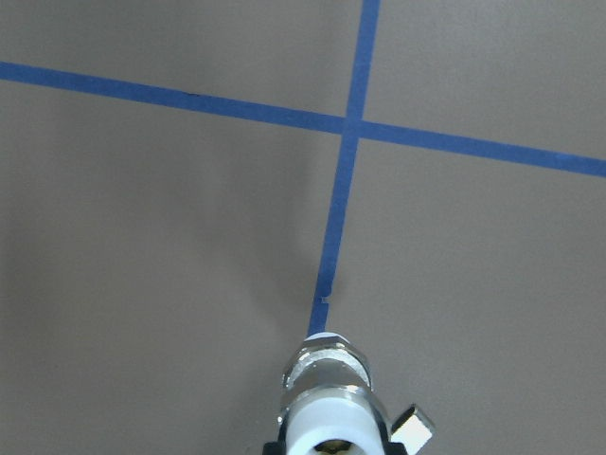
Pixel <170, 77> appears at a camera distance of twenty-four centimetres.
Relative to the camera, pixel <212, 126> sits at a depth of twenty-five centimetres.
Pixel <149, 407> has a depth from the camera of twenty-six centimetres.
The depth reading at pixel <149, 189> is twenty-five centimetres.
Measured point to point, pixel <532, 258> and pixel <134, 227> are twenty-three centimetres apart.
